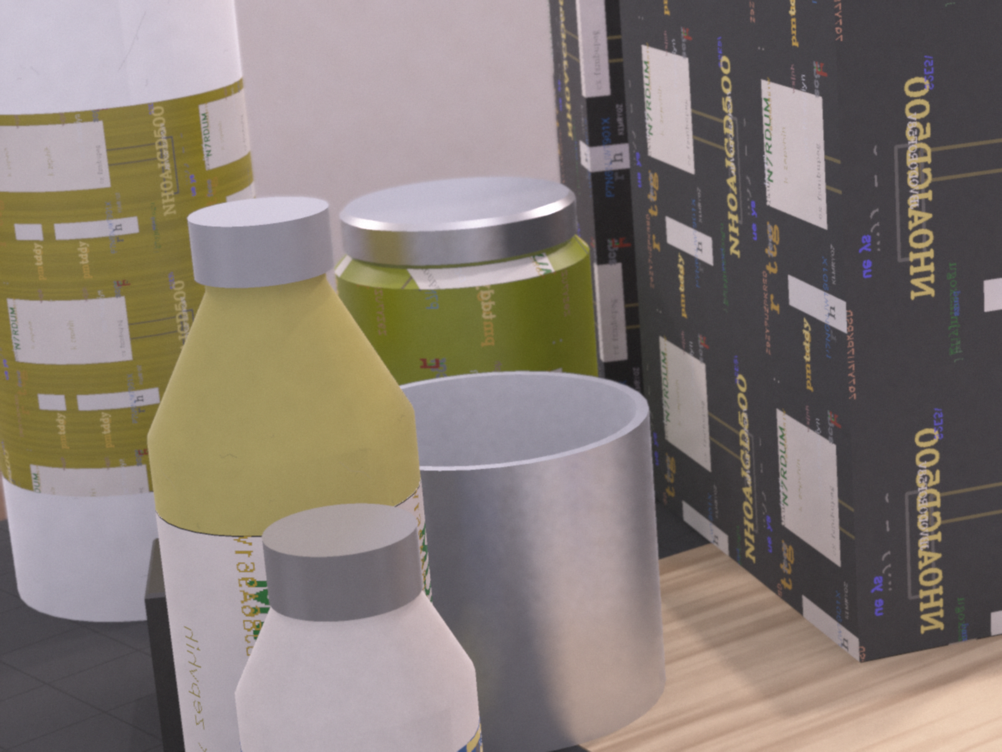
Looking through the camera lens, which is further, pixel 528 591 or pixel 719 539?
pixel 719 539

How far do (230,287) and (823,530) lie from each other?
0.216 meters

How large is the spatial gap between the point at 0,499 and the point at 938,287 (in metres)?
2.524

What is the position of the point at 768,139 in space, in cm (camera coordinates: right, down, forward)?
(7.3, -6.4, 61.6)

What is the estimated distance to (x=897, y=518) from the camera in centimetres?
60.3

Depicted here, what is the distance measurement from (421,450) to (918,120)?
164mm

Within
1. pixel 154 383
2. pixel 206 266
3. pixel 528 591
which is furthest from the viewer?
pixel 154 383

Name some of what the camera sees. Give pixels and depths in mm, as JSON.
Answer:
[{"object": "mug", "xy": [544, 550], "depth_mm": 560}]

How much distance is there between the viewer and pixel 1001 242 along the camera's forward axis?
0.593 meters

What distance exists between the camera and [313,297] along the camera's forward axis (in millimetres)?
478

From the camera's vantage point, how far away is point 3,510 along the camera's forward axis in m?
2.937

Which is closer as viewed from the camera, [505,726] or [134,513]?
[505,726]

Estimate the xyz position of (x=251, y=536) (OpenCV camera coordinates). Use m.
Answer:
(-0.052, 0.033, 0.471)

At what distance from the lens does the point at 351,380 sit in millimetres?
477

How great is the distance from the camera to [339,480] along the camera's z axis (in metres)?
0.471

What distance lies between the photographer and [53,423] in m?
0.673

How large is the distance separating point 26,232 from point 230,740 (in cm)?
22.3

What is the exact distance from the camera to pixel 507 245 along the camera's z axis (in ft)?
2.363
